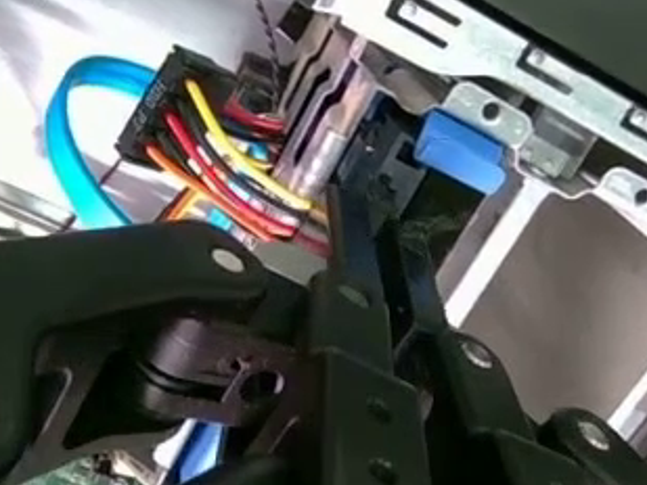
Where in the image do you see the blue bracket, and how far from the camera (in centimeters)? <461, 153>, 15.4 centimetres
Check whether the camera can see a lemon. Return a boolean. False
